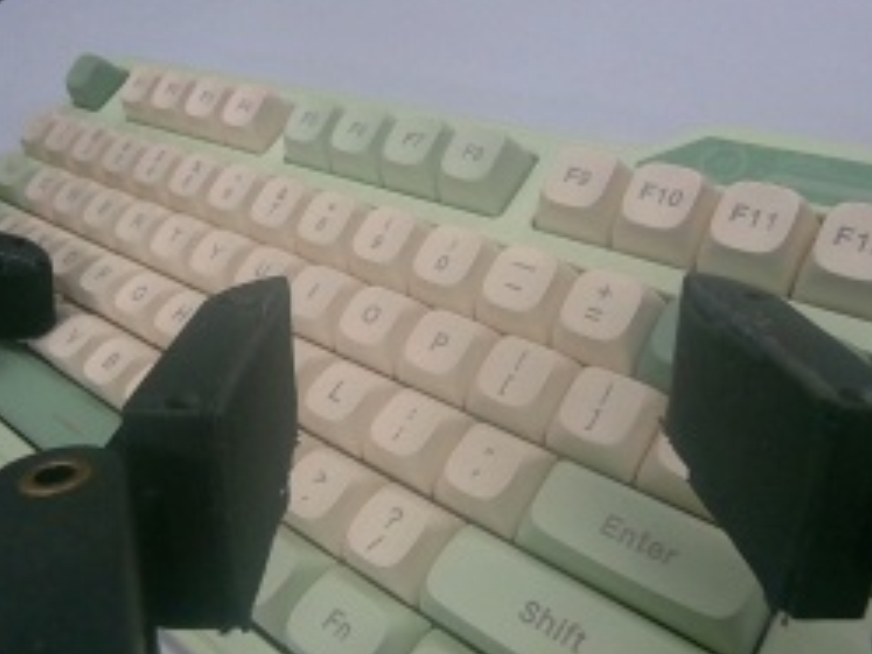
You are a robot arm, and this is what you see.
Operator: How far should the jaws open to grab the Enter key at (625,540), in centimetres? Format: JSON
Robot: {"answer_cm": 1.7}
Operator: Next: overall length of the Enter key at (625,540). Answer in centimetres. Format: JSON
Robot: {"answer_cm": 3.9}
